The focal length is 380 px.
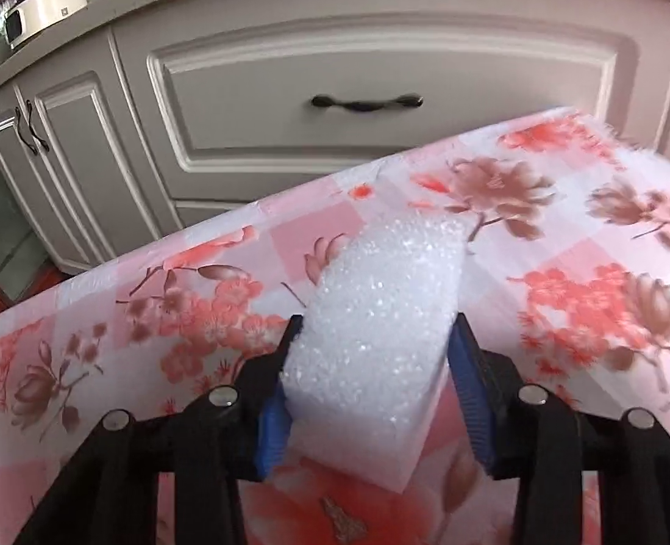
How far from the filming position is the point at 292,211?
251mm

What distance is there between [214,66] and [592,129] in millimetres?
445

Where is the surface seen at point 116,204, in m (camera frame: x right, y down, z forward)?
(-0.462, -0.128, 0.685)

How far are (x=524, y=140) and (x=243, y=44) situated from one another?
334 mm

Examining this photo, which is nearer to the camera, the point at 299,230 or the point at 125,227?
the point at 299,230

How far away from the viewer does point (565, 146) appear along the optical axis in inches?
10.48

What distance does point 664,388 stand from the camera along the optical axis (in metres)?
0.119

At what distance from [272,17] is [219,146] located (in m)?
0.211

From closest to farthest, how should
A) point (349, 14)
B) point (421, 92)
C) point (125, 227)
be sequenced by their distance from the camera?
point (349, 14) → point (421, 92) → point (125, 227)

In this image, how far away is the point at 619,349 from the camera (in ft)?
0.460

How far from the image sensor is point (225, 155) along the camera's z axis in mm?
517

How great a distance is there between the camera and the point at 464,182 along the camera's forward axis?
246 millimetres

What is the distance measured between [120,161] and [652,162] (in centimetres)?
77.3

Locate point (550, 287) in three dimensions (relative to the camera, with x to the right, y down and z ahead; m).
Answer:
(0.112, 0.010, 0.174)

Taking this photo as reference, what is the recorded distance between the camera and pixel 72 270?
1.005 m

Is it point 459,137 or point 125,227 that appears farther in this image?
point 125,227

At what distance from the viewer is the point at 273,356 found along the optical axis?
0.106 m

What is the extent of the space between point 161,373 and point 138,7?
0.443 metres

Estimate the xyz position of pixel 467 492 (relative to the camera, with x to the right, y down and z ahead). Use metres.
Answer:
(0.046, 0.084, 0.118)

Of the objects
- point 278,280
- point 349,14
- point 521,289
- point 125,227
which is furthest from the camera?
point 125,227

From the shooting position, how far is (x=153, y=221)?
0.690 m

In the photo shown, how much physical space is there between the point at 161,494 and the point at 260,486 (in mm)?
47
